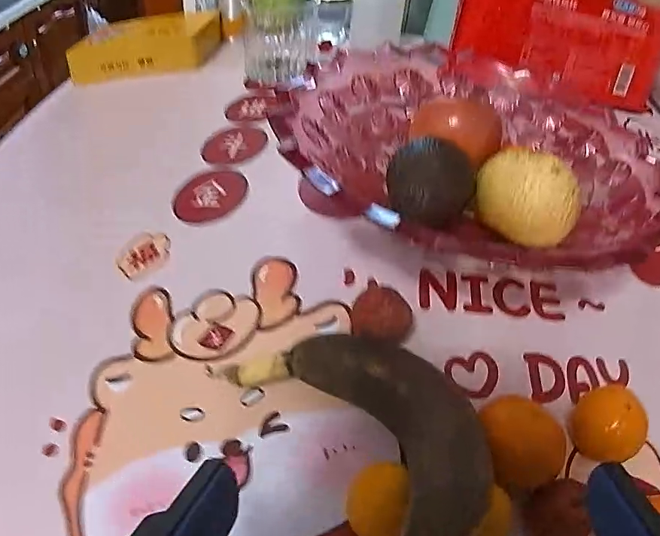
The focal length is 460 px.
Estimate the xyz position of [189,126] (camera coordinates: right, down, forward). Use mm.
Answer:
(-132, -132, 404)

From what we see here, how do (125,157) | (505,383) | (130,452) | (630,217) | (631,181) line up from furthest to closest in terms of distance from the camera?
(125,157), (631,181), (630,217), (505,383), (130,452)

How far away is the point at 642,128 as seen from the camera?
467 millimetres

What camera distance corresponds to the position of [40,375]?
0.228 meters

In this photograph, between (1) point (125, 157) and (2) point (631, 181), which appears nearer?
(2) point (631, 181)

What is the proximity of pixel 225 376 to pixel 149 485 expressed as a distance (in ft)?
0.225

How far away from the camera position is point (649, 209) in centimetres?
24.5

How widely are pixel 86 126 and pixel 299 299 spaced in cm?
33.3

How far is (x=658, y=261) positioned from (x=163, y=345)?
1.172ft

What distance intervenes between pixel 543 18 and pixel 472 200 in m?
0.293

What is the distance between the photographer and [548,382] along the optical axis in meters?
0.227

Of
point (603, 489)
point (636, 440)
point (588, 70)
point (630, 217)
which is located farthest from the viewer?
point (588, 70)

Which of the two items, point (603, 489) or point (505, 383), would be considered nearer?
point (603, 489)

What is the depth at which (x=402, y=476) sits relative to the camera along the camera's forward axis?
16.5 cm

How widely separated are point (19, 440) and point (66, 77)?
5.511ft

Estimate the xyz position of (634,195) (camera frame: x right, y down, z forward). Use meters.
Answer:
(0.207, -0.059, 0.270)

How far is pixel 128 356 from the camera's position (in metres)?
0.237

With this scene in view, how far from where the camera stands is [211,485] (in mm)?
96

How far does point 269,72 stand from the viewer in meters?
0.458

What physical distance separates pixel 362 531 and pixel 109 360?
0.538 ft

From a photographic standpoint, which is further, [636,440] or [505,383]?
[505,383]

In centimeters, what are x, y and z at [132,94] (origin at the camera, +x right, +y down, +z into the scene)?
(-22.7, -19.9, 46.4)

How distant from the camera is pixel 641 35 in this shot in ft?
1.343
